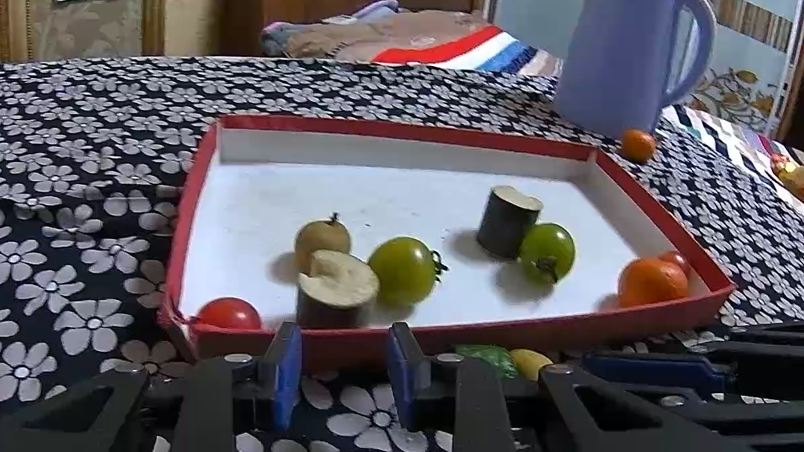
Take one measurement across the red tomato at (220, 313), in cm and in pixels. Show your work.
Physical size ≈ 2.6 cm
Edge pixels: (196, 312), (259, 315)
Size in the image = √((259 - 196)² + (315 - 312)²) = 63 px
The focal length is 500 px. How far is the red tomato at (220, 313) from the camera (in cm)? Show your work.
Depth = focal length · physical size / size in the image = 500 · 2.6 / 63 = 20.6 cm
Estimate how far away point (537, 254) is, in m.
0.267
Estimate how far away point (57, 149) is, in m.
0.353
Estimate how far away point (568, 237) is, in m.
0.269
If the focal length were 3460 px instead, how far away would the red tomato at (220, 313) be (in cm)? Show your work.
Depth = focal length · physical size / size in the image = 3460 · 2.6 / 63 = 142.8 cm
